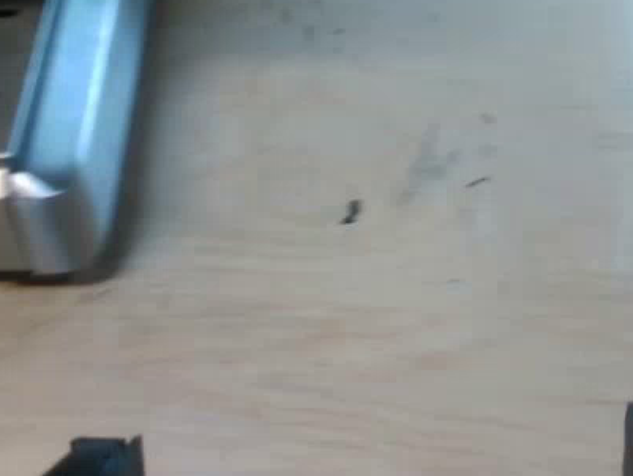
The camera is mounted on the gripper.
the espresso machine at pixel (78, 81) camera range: 39 centimeters.
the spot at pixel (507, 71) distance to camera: 45 centimeters.
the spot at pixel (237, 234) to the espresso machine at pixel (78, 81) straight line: 9 centimeters.
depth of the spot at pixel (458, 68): 45 centimeters.
